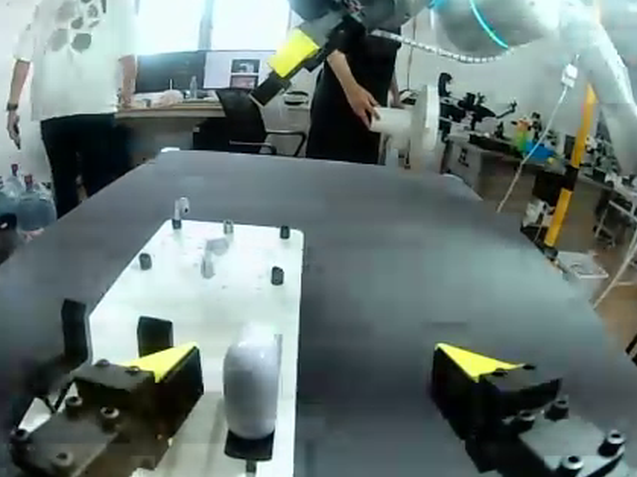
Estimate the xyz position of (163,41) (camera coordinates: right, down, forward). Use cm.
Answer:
(-144.8, -183.4, 231.9)

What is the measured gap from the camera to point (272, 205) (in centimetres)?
42.3

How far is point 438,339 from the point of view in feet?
0.734

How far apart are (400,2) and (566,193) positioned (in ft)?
2.751

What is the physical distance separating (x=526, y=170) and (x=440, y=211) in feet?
4.321

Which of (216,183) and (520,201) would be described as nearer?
(216,183)

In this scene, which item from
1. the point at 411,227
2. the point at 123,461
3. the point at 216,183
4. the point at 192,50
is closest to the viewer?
the point at 123,461

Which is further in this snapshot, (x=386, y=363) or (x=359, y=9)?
(x=359, y=9)

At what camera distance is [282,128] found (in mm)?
2151

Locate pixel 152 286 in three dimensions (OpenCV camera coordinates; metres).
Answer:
(-0.135, 0.040, 0.234)

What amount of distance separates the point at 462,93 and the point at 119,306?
288.6 centimetres

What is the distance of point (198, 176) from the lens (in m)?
0.506

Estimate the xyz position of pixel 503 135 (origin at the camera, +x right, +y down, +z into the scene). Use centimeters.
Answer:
(152.9, -83.5, 221.9)

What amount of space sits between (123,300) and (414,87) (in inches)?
107.75

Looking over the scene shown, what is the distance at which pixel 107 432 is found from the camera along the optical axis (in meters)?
0.048

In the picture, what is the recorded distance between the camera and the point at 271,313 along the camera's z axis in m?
0.228

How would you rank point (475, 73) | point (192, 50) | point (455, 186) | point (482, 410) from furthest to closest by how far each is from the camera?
point (475, 73) > point (192, 50) > point (455, 186) > point (482, 410)

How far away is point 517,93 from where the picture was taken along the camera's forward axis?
2.280 metres

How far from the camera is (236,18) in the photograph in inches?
89.21

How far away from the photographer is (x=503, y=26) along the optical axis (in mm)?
262

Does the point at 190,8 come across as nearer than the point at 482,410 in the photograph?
No

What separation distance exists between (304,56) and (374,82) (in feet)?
3.156

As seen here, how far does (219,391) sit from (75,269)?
0.664 ft
